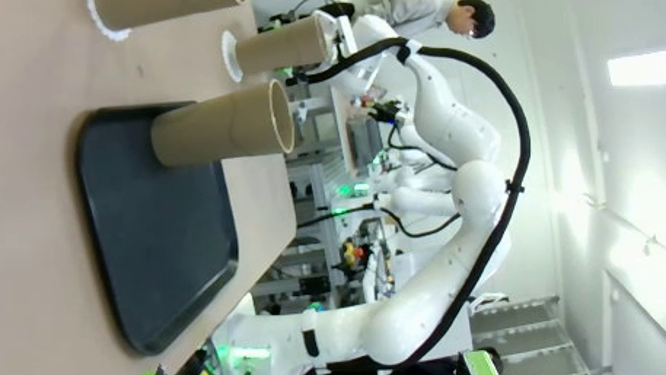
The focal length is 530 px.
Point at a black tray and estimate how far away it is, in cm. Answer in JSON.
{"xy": [161, 222], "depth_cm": 61.6}
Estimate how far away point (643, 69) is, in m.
2.731
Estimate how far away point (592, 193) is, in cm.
390.0
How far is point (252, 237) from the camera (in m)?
0.918
